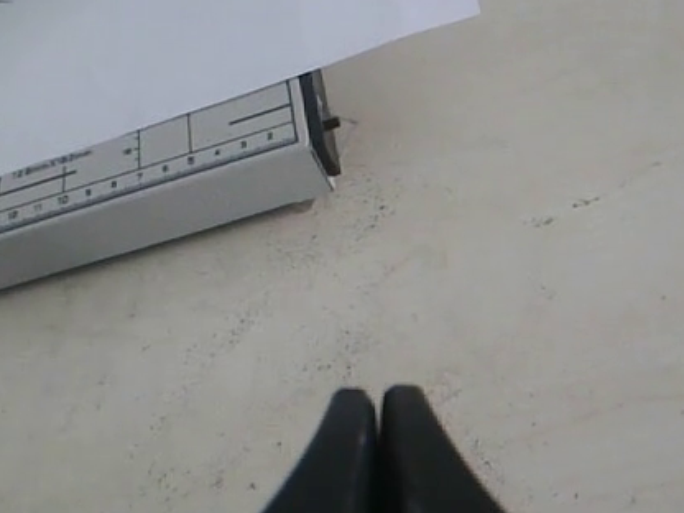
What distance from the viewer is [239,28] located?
1.035ft

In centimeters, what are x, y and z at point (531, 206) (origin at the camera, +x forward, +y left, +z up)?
(28.3, -6.7, 1.8)

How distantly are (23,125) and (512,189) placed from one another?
19.1 cm

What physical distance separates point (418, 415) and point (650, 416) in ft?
0.52

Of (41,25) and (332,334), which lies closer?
(332,334)

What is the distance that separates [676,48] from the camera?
29.6 cm

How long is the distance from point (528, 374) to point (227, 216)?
0.407 feet

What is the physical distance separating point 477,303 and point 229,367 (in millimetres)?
90

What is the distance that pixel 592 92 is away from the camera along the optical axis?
29.8 centimetres

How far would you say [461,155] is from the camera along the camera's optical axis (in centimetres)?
30.2

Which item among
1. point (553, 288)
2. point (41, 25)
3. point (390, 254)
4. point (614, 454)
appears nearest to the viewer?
point (614, 454)

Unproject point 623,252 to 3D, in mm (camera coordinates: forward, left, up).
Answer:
(264, -93, 1)

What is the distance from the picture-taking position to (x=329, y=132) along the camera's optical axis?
299mm

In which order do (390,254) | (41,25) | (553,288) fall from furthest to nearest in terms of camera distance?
(41,25) → (390,254) → (553,288)

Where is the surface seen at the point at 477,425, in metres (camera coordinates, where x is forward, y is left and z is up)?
(0.253, -0.042, -0.052)

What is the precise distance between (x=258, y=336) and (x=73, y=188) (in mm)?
86

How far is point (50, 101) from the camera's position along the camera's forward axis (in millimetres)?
326

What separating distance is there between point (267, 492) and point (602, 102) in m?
0.18

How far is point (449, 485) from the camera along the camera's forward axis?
8.8cm

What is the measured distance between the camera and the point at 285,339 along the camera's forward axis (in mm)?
288

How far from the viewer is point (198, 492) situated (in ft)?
0.89

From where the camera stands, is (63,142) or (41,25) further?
(41,25)
